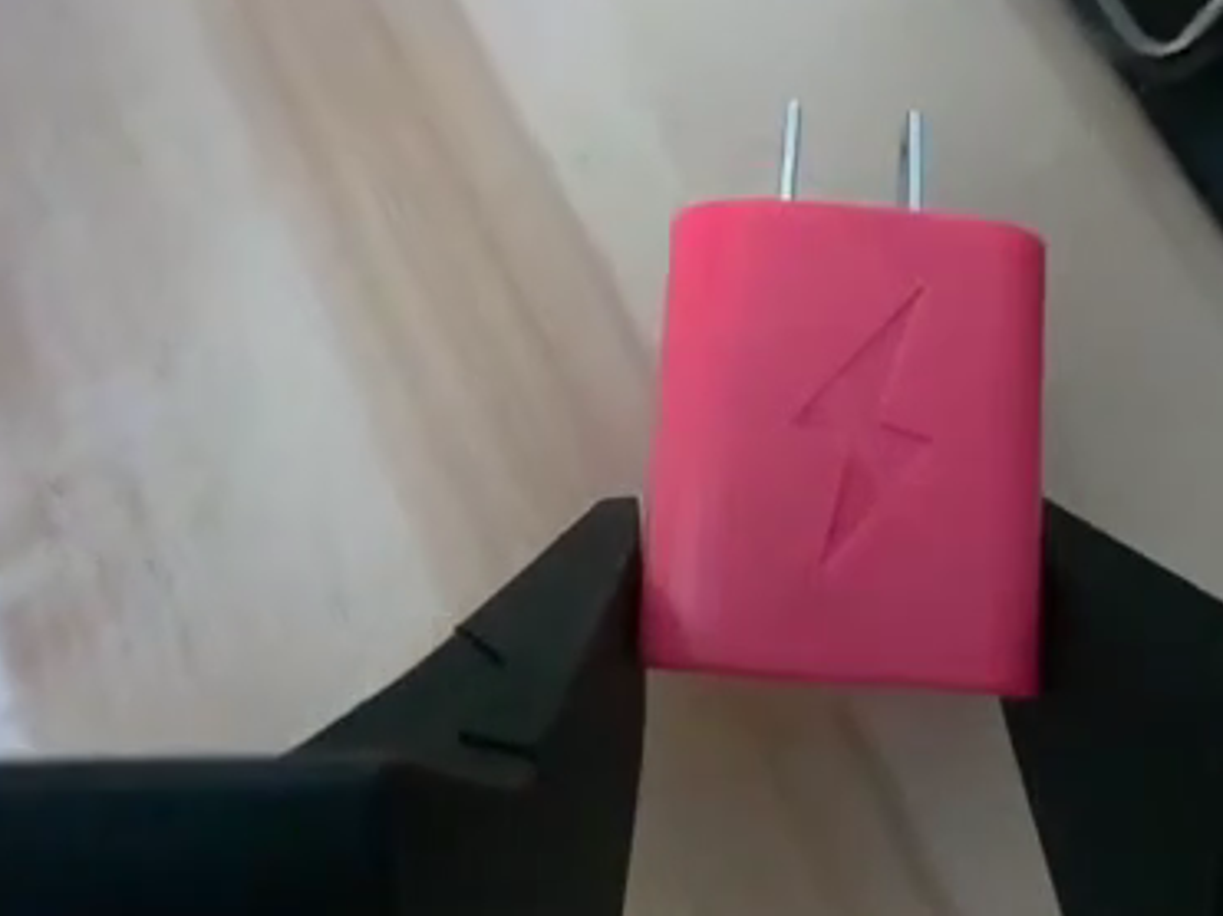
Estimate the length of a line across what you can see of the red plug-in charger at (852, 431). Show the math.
Actual span ≈ 3.6 cm
Edge pixels: (835, 679), (868, 209)
Span in the image = √((868 − 835)² + (679 − 209)²) = 471 px
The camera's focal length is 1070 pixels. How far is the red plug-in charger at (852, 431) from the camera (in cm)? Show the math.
Depth = focal length × actual span ÷ span in the image = 1070 × 3.6 ÷ 471 = 8.2 cm
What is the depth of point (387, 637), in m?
0.10
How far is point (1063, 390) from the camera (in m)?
0.11
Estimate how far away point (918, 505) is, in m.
0.08
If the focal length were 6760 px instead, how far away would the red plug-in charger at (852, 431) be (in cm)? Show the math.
Depth = focal length × actual span ÷ span in the image = 6760 × 3.6 ÷ 471 = 51.7 cm
